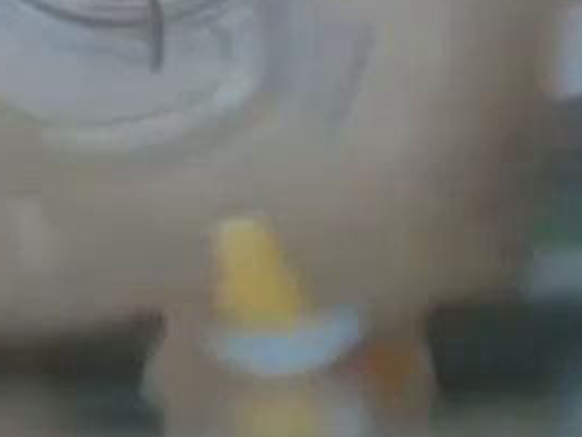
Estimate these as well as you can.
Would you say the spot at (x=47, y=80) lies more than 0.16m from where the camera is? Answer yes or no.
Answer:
No
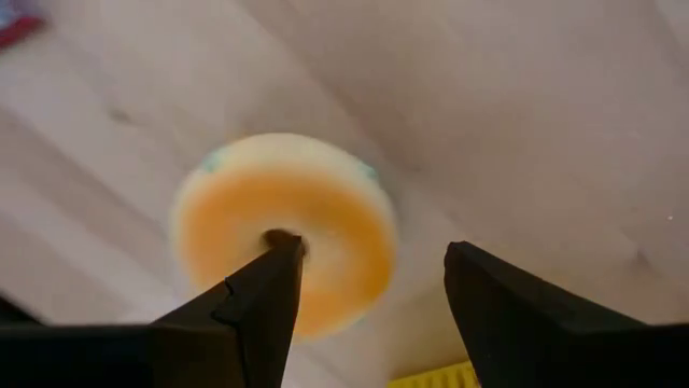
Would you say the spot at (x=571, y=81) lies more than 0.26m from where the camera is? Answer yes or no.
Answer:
No
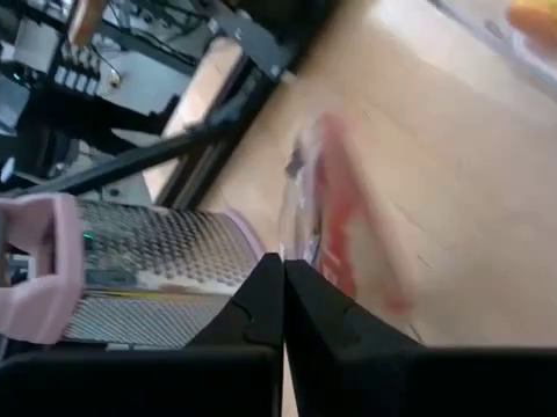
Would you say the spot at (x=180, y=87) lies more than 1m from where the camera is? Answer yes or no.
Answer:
Yes
